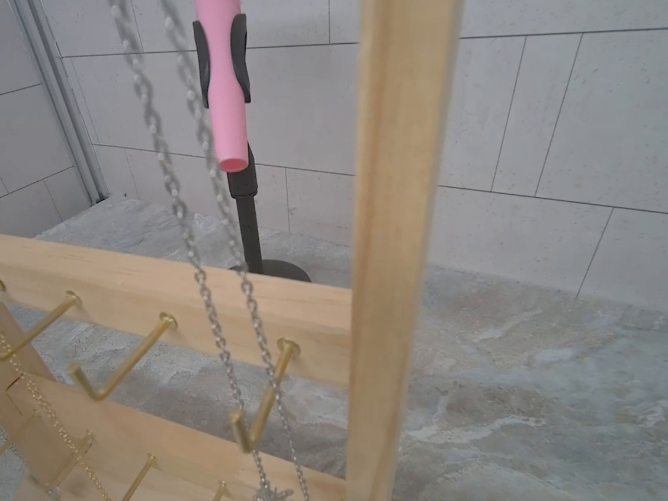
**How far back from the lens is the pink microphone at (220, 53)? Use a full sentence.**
Measured from the camera, the pink microphone at (220, 53) is 272 mm away.

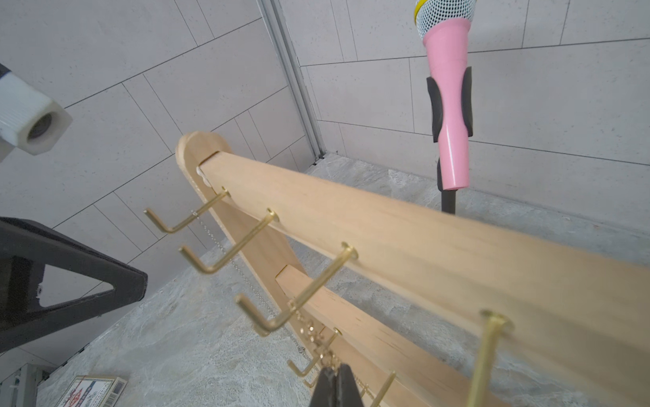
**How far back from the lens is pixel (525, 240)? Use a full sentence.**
Measured from the camera, pixel (525, 240) is 52 mm away.

